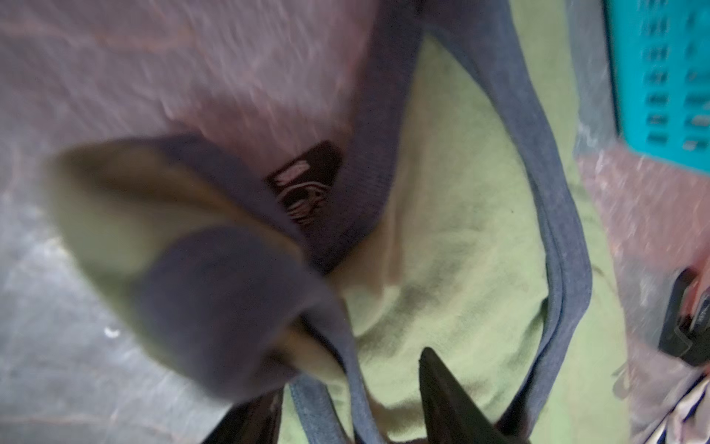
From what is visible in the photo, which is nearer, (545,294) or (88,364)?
(88,364)

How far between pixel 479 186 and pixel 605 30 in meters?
0.100

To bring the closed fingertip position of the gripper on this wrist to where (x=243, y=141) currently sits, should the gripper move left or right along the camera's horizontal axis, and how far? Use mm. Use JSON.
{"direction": "left", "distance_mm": 33}

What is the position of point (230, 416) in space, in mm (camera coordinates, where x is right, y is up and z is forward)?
(-31, -47, 64)

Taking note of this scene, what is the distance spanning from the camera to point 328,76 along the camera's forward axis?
0.267ft

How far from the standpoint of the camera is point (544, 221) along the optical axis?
0.425 feet

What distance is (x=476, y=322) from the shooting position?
0.428 feet

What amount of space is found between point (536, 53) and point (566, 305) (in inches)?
5.32

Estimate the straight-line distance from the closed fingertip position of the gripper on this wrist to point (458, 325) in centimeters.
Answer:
6.4

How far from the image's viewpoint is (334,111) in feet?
0.278

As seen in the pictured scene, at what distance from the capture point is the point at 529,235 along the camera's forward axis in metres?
0.130

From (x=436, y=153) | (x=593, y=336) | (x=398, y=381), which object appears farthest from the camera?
(x=593, y=336)

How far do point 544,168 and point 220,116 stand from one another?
13.8cm

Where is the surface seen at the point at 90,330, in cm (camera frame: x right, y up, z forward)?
(-7.9, -3.1, 7.5)

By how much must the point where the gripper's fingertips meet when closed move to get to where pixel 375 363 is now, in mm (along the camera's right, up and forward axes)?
(11, -10, 20)

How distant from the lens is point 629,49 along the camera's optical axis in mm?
116

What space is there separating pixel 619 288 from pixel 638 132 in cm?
14.5

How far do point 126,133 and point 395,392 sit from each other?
0.471 feet

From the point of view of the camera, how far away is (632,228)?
7.55 inches

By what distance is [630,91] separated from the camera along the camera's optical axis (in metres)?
0.126

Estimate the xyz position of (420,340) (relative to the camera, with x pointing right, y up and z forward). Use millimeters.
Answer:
(33, -54, 120)

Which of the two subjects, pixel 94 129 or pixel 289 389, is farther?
pixel 289 389

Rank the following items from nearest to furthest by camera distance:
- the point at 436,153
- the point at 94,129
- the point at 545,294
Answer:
1. the point at 94,129
2. the point at 436,153
3. the point at 545,294

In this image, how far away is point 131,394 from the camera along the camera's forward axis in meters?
0.084

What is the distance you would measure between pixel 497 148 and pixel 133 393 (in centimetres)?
16.3

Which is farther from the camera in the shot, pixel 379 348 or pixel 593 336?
pixel 593 336

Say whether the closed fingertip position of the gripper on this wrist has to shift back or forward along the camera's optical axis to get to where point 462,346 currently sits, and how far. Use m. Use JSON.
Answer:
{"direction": "forward", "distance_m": 0.038}
